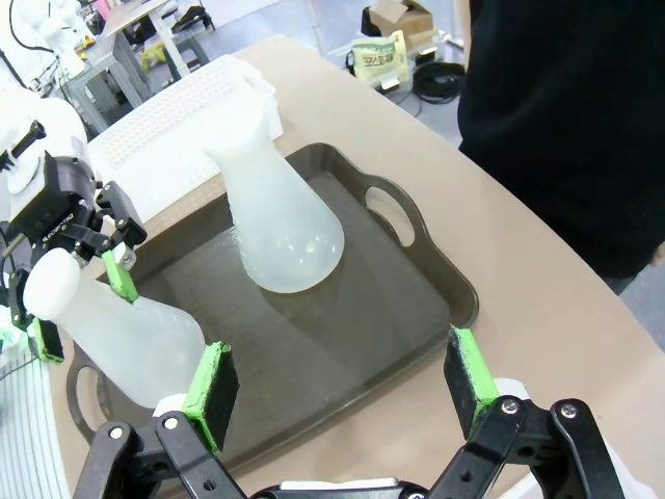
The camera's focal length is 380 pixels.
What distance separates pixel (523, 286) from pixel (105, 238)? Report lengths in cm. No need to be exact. About 36 centimeters.
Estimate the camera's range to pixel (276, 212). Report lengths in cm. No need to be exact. About 29 centimeters.
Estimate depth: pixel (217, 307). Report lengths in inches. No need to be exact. About 15 inches.
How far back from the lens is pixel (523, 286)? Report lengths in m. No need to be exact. About 0.32 meters.
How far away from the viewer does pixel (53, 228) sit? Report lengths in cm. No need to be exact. About 26 centimeters.
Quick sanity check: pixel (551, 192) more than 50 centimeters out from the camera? Nope.
